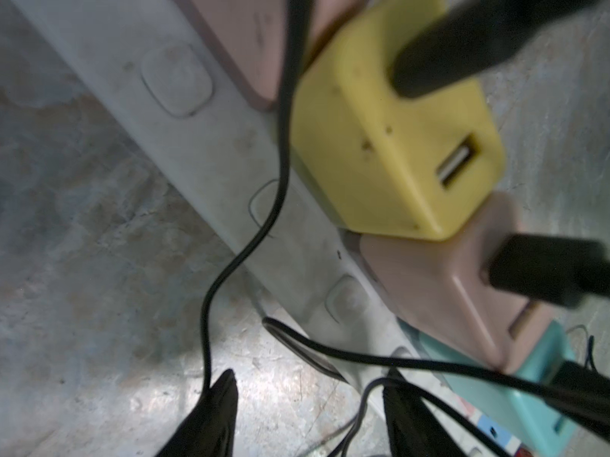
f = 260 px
- Does point (x=233, y=304) lie beyond 270 millimeters of the camera?
- no
- I'm trying to tell which is farther from the camera, point (x=235, y=359) or point (x=365, y=35). Use a full sentence.
- Comparing point (x=365, y=35) and point (x=235, y=359), the more distant object is point (x=235, y=359).
- How far from the camera would you say point (x=272, y=302) is? Use a full sentence.
- The scene depth at point (x=272, y=302) is 117 millimeters.
- From the camera, how far is point (x=95, y=105)? Use a full sentence.
- In this image, the depth of point (x=95, y=105) is roughly 89 millimeters.
